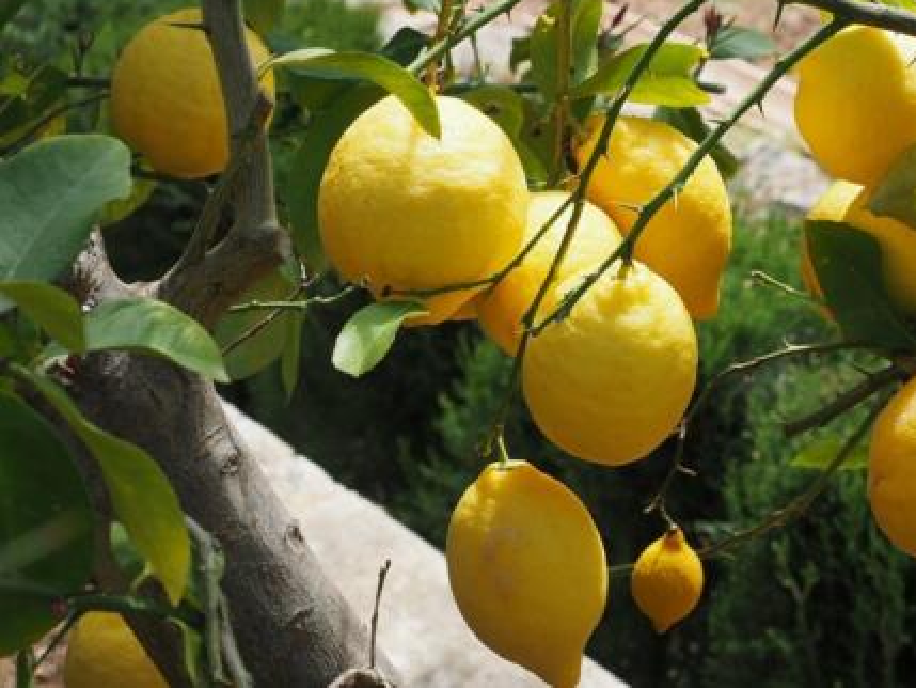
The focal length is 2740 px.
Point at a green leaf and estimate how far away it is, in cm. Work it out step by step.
Position in the image: (133, 492)
Edge pixels: (41, 374), (188, 577)
Apparent span = √((188 − 41)² + (577 − 374)²) = 251 px
Actual span ≈ 7.8 cm
Depth = focal length × actual span ÷ apparent span = 2740 × 7.8 ÷ 251 = 85.1 cm
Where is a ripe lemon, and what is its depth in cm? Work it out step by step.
Position in the image: (421, 201)
Edge pixels: (319, 214), (526, 189)
Apparent span = √((526 − 319)² + (214 − 189)²) = 209 px
Actual span ≈ 7.3 cm
Depth = focal length × actual span ÷ apparent span = 2740 × 7.3 ÷ 209 = 95.7 cm
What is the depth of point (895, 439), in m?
1.066
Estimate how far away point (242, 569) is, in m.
1.223
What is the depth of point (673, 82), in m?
1.082
